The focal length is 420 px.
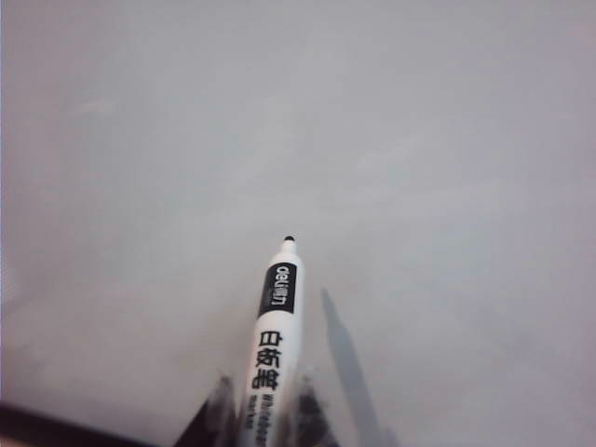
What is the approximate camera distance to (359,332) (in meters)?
0.26

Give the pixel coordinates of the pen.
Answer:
[272, 349]

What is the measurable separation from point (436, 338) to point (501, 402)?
0.05 metres

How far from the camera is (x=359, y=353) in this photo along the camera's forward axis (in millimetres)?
256

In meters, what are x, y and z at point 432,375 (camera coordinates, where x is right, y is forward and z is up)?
(0.073, 0.241, -0.087)

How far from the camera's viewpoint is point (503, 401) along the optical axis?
9.05 inches

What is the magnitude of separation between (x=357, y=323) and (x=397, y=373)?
0.119 feet

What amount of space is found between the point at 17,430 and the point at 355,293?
0.45m

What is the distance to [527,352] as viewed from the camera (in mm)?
227

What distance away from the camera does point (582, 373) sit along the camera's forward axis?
0.717 ft

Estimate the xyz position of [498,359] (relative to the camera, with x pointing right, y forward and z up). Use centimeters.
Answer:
(10.6, 23.0, -7.5)

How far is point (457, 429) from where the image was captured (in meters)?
0.24

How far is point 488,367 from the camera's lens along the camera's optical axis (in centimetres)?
23.2

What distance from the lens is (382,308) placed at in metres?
0.25

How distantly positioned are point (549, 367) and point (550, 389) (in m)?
0.01
